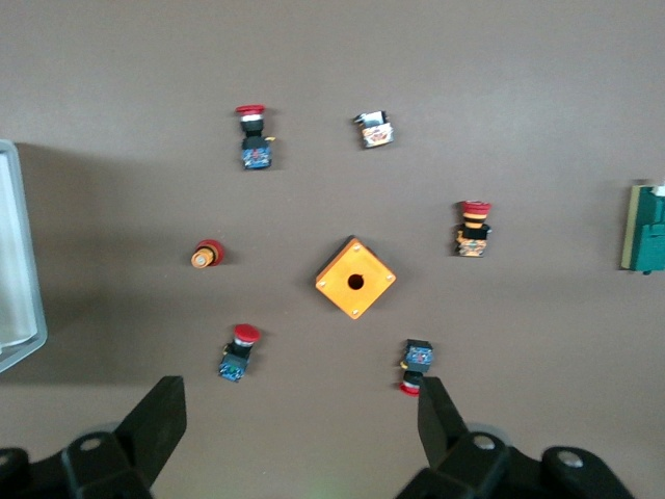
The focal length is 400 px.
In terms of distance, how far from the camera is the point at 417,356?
1.922 ft

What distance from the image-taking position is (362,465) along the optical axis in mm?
654

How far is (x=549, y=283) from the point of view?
59.4cm

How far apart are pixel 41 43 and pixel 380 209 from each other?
480mm

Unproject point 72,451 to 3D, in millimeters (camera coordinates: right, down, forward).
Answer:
(-67, 50, 102)

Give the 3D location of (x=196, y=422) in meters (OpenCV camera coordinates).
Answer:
(-0.217, 0.264, 0.626)

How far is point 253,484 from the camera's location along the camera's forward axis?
656mm

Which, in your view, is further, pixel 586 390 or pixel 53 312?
pixel 586 390

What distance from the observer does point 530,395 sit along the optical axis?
0.636m

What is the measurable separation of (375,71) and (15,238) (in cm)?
52.4

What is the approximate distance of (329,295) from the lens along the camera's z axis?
1.715 ft

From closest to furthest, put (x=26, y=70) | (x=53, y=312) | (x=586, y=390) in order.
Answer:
1. (x=26, y=70)
2. (x=53, y=312)
3. (x=586, y=390)

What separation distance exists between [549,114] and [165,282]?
0.580m

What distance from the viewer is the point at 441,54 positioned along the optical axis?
51.8 centimetres

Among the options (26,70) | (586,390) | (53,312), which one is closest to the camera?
(26,70)

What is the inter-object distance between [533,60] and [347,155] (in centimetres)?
27.3

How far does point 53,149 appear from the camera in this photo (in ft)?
1.735

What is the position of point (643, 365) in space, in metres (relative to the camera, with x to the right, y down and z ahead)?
(0.486, 0.176, 0.630)

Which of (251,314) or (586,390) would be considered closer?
(251,314)

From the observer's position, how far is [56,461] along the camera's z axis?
10.4 centimetres

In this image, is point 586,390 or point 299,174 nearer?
point 299,174

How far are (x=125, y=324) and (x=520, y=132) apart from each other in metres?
0.622

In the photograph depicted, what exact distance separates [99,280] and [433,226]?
0.482 meters
